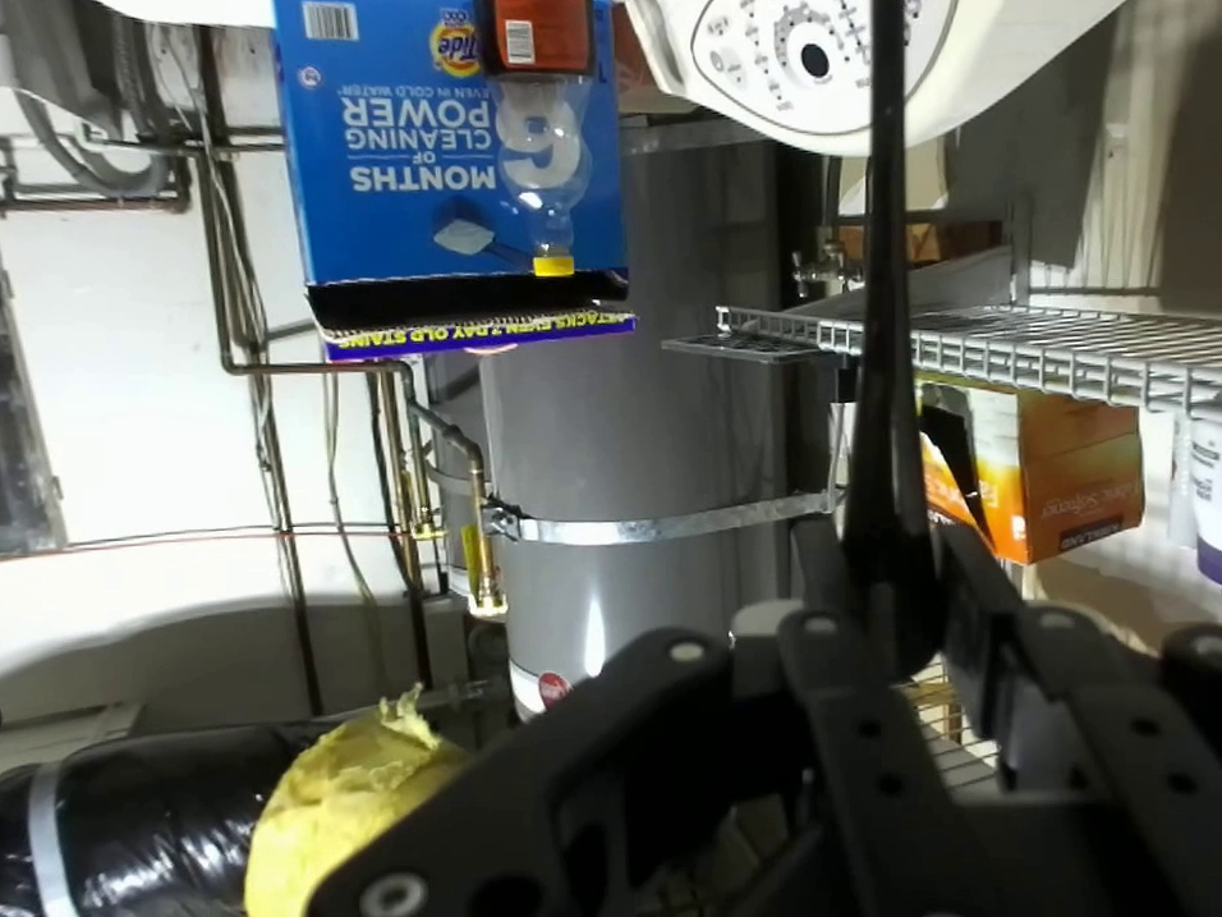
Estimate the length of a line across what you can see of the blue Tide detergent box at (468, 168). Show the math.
Real span ≈ 29.4 cm
Edge pixels: (290, 179), (619, 159)
Apparent span = √((619 - 290)² + (179 - 159)²) = 330 px
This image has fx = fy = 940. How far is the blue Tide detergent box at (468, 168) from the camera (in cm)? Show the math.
Depth = focal length · real span / apparent span = 940 · 29.4 / 330 = 83.7 cm
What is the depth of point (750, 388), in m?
1.435
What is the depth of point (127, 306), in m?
2.146
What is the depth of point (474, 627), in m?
2.470
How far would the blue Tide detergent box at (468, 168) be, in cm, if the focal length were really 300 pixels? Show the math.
Depth = focal length · real span / apparent span = 300 · 29.4 / 330 = 26.7 cm
